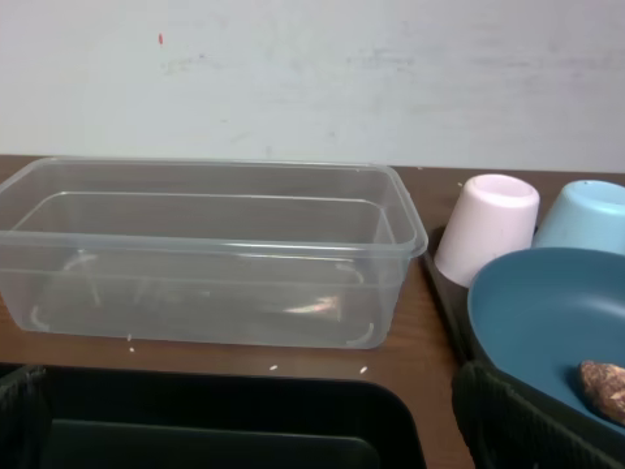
Can you tell how far the blue plate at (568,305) is from the camera? 0.326 m.
Could you tell me how far to the left or right the blue plate is from the fingers? Right: 0.245 m.
